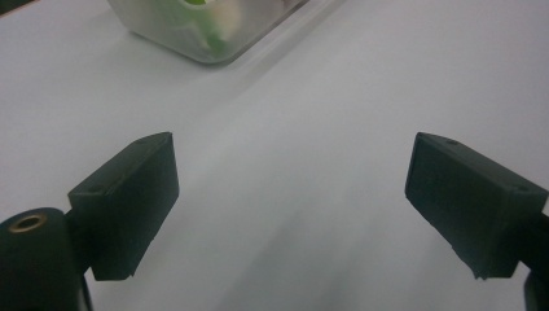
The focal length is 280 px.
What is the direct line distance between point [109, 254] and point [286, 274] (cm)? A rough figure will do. 8 centimetres
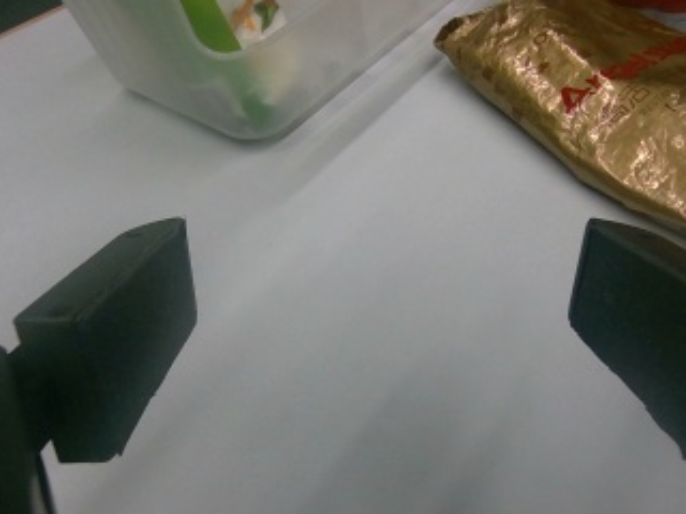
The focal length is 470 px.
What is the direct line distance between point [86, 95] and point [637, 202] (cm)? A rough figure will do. 30 centimetres
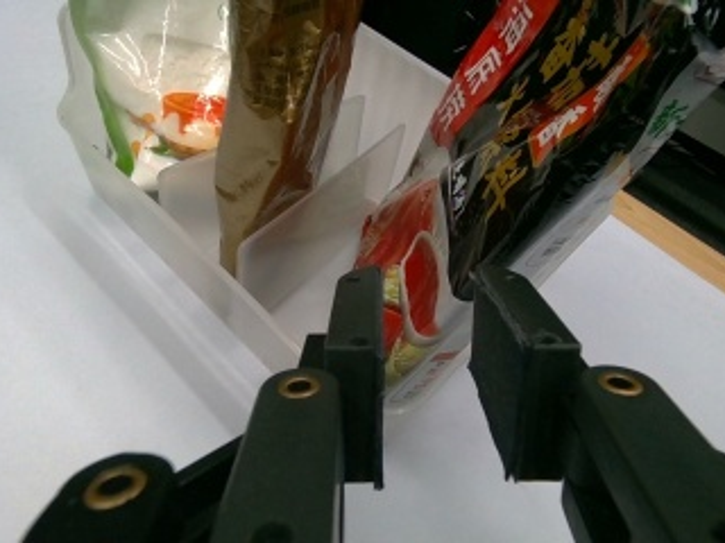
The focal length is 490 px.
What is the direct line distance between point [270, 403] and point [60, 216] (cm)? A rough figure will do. 25 centimetres
